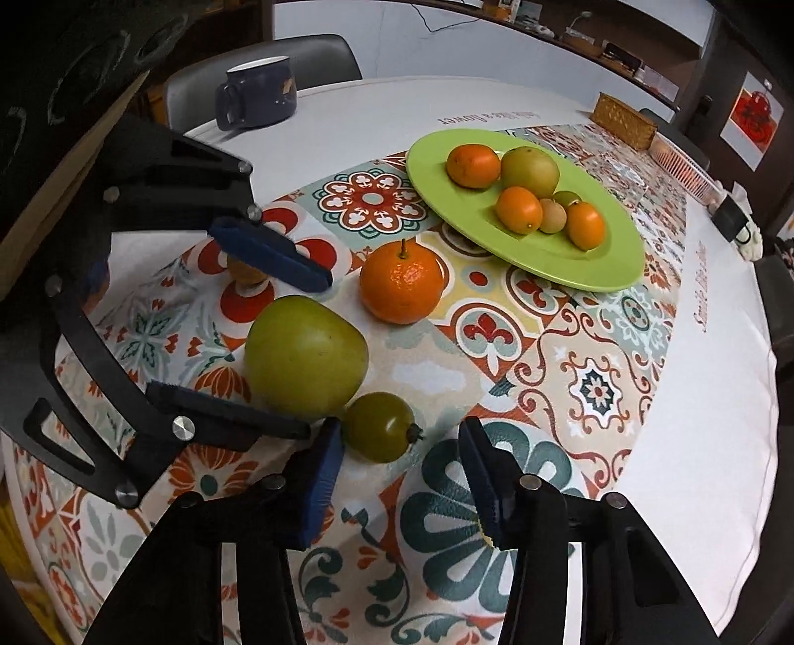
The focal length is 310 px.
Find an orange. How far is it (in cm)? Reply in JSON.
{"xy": [401, 281], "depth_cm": 13.3}
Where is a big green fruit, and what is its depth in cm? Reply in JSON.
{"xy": [307, 361], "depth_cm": 9.9}
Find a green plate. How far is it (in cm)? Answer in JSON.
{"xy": [610, 267], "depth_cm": 18.1}
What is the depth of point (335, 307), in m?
0.16
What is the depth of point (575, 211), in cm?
18.2
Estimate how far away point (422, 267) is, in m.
0.14
